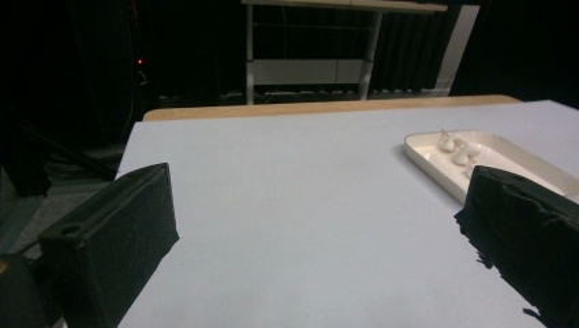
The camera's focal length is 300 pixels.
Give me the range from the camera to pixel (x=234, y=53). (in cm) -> 177.6 centimetres.
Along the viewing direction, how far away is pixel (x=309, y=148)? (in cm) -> 38.5 centimetres.
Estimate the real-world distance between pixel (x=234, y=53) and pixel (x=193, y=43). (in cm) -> 25.6 centimetres.
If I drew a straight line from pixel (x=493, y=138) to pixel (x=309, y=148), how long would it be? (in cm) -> 25.9 centimetres.
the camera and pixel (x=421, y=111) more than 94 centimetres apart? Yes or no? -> No.
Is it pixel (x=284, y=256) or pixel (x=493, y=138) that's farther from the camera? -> Pixel (x=493, y=138).
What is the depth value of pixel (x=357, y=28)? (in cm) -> 174.2 centimetres.
